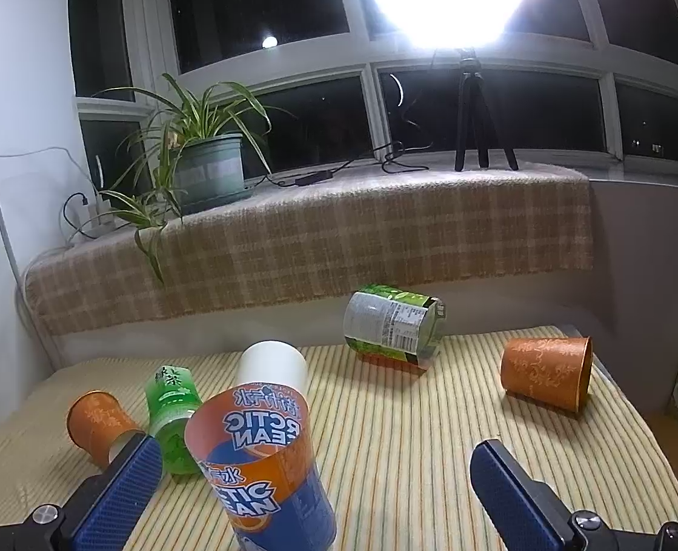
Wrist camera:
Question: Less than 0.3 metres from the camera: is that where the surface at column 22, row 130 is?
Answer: no

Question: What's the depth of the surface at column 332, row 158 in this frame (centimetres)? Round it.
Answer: ~119 centimetres

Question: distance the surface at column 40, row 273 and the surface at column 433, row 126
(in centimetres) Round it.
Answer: ~114 centimetres

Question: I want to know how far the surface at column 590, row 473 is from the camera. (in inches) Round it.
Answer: ~9 inches

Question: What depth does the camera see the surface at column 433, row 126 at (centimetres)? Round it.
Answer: ~113 centimetres

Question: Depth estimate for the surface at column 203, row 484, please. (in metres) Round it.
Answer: ~0.28 metres

